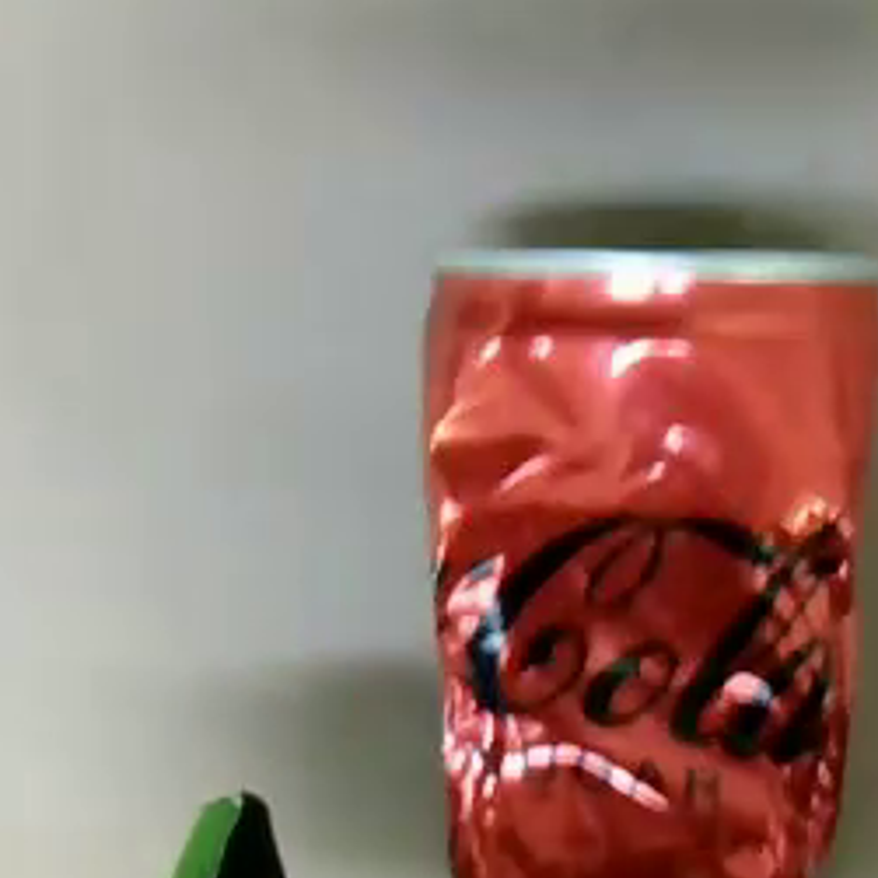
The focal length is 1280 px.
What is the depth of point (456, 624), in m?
0.13
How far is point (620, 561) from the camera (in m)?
0.12
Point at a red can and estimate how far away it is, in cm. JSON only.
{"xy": [648, 418], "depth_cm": 11.8}
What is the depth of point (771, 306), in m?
0.12
